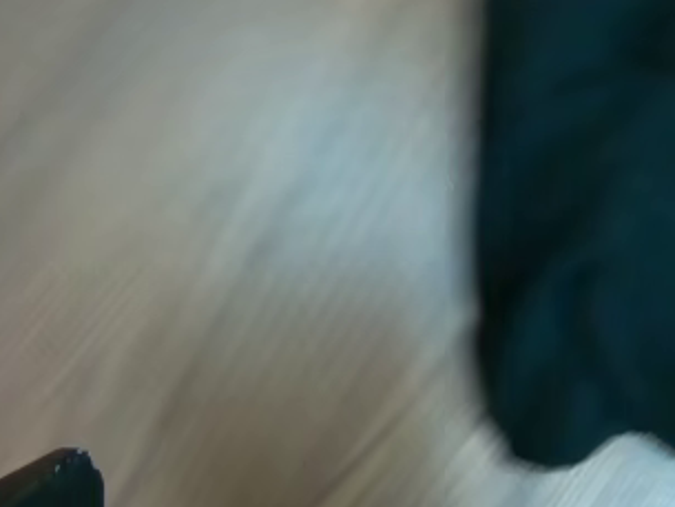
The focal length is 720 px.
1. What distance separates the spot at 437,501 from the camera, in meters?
Maybe 0.334 meters.
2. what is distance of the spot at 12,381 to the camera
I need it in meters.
Somewhere near 0.342 meters.
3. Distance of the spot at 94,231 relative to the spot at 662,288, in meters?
About 0.257 meters apart.
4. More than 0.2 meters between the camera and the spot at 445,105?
Yes
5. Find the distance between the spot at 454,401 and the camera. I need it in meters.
Close to 0.336 meters.
